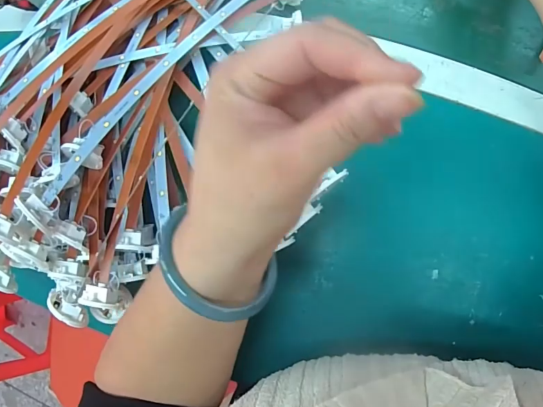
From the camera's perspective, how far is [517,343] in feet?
1.062

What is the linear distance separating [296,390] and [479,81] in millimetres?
305

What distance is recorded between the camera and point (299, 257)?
0.367m

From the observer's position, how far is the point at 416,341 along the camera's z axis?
1.125 ft

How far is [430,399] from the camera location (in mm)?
228

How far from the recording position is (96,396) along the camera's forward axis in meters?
0.273

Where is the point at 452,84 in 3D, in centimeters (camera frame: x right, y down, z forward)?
(15.6, -11.2, 34.9)

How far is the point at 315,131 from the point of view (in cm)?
16.0

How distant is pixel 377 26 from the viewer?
14.64 inches

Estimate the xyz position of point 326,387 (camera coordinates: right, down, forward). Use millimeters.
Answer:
(30, 111, 238)

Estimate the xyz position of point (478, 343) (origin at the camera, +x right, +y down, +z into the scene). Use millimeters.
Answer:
(183, 124, 332)

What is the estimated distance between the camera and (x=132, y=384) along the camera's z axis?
10.80 inches

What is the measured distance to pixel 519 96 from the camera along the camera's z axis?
0.339 meters
